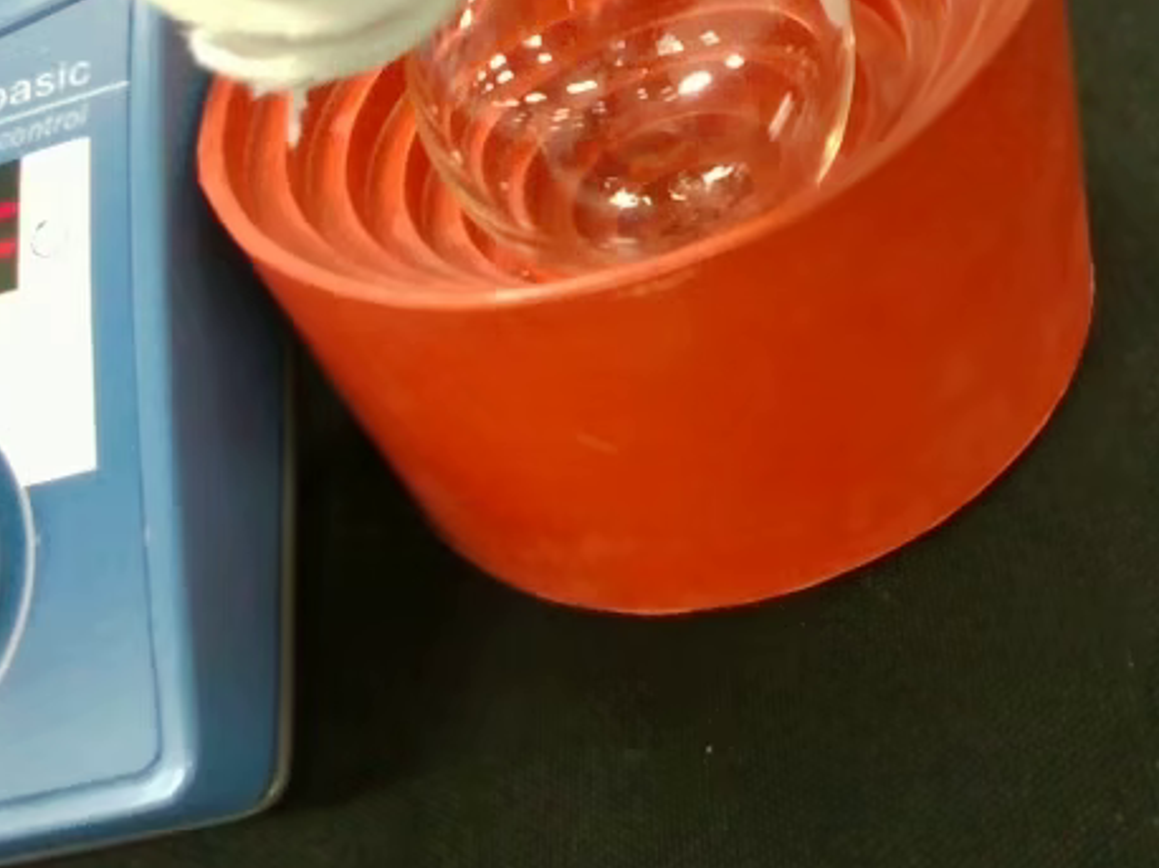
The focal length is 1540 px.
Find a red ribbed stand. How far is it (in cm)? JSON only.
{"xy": [709, 401], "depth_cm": 14.6}
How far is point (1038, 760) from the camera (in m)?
0.152
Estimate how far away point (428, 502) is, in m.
0.178
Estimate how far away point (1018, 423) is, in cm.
16.9
